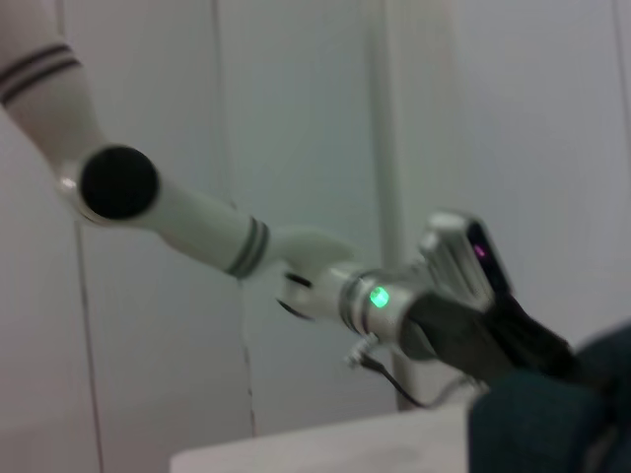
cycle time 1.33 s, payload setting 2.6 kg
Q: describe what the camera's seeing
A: A blurry view of a white robot arm with dark bands and a glowing green light, reaching over a white surface in front of pale wall panels.
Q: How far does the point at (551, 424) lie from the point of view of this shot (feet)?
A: 0.9 feet
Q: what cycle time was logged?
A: The logged cycle time was 1.33 s.
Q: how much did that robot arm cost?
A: can't tell from a photo
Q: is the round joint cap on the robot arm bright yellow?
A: no, it's black
